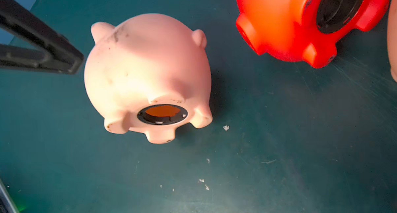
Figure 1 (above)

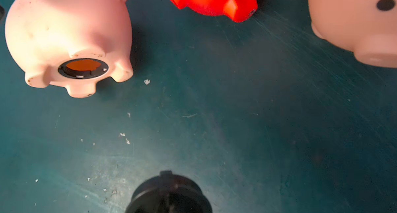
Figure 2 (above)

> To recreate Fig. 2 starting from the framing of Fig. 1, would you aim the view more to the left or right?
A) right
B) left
A)
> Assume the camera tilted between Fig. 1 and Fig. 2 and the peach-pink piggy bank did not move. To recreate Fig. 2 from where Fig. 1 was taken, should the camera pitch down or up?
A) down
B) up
A)
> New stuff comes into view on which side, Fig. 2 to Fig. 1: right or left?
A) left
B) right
A)
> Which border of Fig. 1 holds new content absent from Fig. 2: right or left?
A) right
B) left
B)
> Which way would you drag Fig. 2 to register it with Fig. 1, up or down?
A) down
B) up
A)
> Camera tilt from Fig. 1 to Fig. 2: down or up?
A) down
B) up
A)
